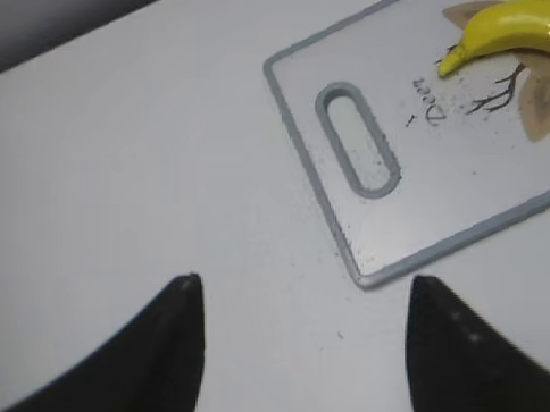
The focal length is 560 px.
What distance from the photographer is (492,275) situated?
38.2cm

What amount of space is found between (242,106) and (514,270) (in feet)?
0.852

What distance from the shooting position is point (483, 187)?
39.8 cm

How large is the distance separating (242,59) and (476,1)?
0.210 m

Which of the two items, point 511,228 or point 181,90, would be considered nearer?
point 511,228

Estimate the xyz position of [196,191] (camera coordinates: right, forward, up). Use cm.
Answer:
(-6.7, 47.9, 1.3)

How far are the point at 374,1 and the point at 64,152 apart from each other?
0.322 metres

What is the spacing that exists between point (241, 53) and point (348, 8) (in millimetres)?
106

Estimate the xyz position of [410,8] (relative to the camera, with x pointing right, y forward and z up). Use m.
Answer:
(0.117, 0.468, 0.170)

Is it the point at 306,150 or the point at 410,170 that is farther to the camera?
the point at 306,150

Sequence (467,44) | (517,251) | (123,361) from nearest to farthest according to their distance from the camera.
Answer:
(123,361)
(517,251)
(467,44)

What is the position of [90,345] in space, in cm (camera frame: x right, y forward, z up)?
(-14.7, 46.1, -11.0)

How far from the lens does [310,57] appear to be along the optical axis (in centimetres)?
48.3

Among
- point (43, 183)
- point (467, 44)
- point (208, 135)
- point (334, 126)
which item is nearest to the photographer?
point (467, 44)

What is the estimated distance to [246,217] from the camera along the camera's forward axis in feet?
1.494

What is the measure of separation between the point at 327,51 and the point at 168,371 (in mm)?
421

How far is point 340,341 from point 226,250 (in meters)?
0.116

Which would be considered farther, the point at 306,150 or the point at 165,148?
the point at 165,148

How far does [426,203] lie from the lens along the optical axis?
40.7 cm

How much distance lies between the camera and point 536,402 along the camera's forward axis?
0.074 m

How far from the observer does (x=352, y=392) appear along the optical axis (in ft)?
1.269

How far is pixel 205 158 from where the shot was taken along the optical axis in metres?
0.487

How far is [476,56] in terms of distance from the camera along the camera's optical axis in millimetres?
432
